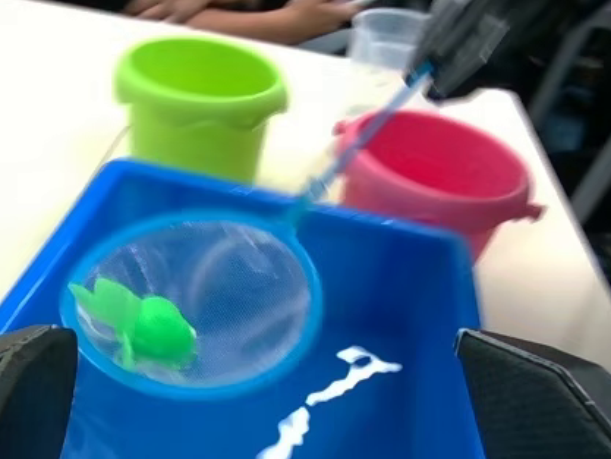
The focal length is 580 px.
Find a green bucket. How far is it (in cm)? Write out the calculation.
Position in the image: (201, 100)
Endpoints: (114, 84), (269, 121)
Apparent size = √((269 − 114)² + (121 − 84)²) = 159 px
True size ≈ 9.5 cm
Depth = focal length × true size ÷ apparent size = 580 × 9.5 ÷ 159 = 34.7 cm
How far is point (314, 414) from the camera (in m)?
0.260
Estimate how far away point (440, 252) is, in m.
0.270
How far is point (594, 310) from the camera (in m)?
0.385
